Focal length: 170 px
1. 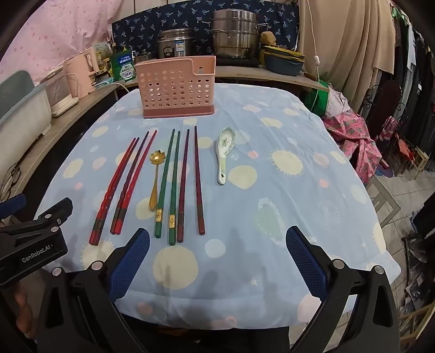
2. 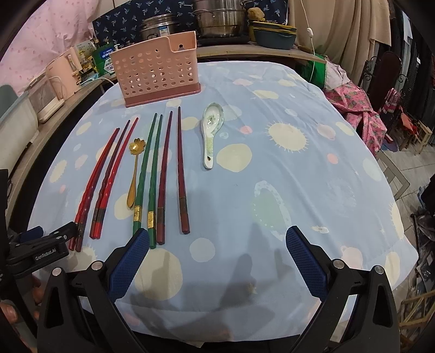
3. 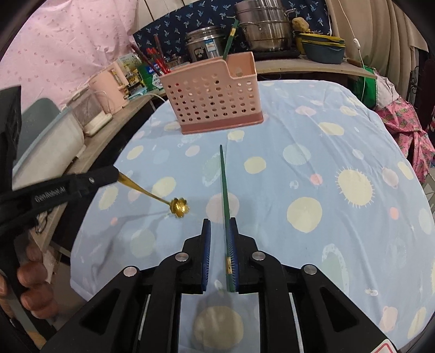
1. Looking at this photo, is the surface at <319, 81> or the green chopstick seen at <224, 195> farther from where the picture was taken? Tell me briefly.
The more distant is the surface at <319, 81>.
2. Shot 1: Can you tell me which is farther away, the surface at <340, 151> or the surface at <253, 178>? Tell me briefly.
I'd go with the surface at <340, 151>.
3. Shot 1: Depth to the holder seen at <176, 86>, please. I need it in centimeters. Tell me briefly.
I'd say 32.9 centimetres.
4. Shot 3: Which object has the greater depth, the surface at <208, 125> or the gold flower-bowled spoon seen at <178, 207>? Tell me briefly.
That's the surface at <208, 125>.
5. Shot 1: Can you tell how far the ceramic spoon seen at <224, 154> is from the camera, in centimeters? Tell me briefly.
29.0 centimetres.
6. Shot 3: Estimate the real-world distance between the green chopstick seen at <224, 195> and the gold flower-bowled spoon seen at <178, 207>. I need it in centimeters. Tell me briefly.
Roughly 6.6 centimetres in a straight line.
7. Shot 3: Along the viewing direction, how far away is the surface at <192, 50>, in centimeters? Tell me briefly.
The surface at <192, 50> sits about 74.5 centimetres away.
